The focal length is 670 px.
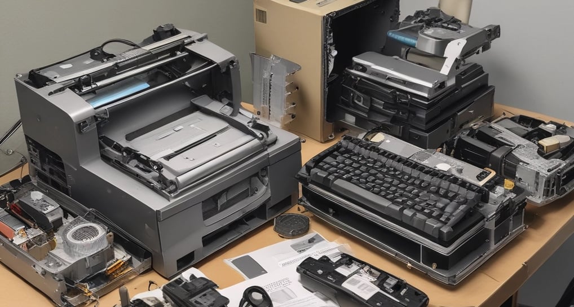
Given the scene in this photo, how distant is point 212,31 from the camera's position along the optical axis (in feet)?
7.98

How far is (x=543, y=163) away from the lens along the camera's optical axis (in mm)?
1723

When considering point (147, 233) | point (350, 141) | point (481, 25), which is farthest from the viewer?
point (481, 25)

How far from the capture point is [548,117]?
7.19ft

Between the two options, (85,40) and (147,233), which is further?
(85,40)

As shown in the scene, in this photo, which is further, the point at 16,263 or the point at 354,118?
the point at 354,118

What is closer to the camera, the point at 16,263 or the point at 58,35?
the point at 16,263

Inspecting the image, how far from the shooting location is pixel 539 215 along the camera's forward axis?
1.77 meters

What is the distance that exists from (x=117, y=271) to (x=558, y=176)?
1.10m

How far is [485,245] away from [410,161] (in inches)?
11.2

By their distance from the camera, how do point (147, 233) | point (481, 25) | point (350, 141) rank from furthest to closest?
point (481, 25) > point (350, 141) > point (147, 233)

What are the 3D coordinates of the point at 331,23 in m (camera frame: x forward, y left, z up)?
(1.97, -0.13, 0.38)

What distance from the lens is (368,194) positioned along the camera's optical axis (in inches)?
63.1

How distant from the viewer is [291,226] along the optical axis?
172 cm

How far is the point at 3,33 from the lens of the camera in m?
1.85

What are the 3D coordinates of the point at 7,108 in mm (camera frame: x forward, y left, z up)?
(1930, 805, 131)

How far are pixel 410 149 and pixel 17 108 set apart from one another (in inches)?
44.5

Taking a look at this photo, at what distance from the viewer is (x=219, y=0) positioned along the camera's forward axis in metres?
2.40

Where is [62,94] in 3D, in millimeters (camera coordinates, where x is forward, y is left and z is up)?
(1546, 518, 136)

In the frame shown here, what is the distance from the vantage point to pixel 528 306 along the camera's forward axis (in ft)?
8.15

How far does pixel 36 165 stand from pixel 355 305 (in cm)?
90

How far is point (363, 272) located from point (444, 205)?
0.79ft

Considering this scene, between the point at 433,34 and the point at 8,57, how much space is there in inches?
47.6
